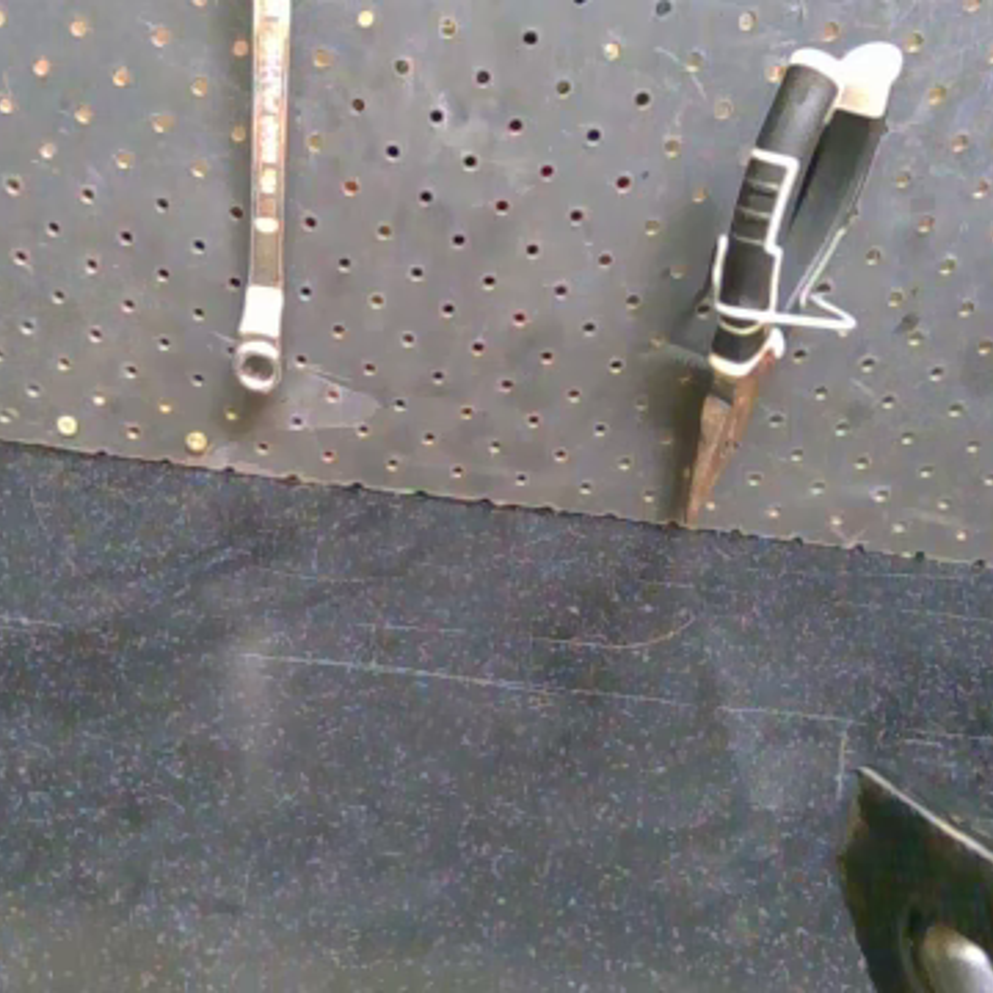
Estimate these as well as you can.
What left-right and up-down translation of the end effector aligns it with the wrench at (260, 191), leaving depth alone? Answer in a sentence.
Translate 5.7 cm to the left and 3.3 cm up.
What's the z-distance of the wrench at (260, 191) from the camera? Tell me briefly.
Maybe 29.4 cm.
